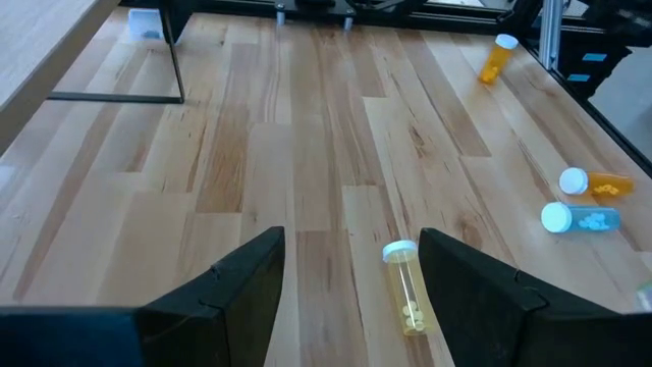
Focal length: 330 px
depth of the yellow bottle near 505,45
=> 0.419 metres
depth of the white cap near 574,178
=> 0.324 metres
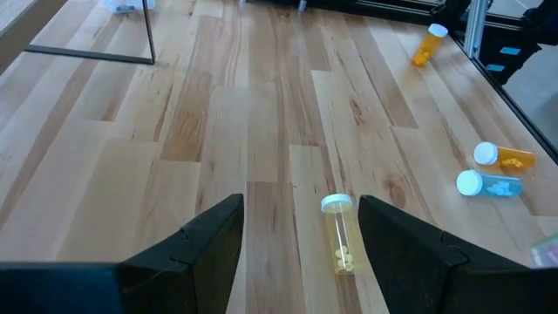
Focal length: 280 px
depth of the pale yellow bottle near 347,253
=> 0.236 metres
depth of the white cap near 485,155
=> 0.328 metres
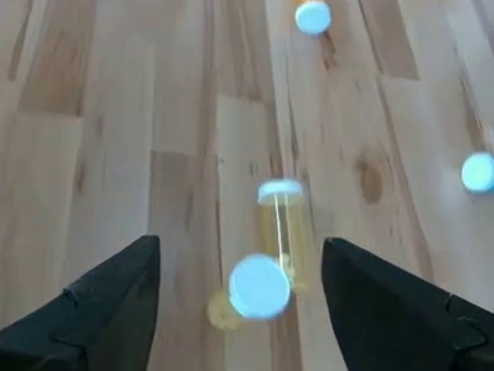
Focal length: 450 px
depth of the yellow bottle near 312,10
=> 0.346 metres
depth of the white cap near 259,288
=> 0.193 metres
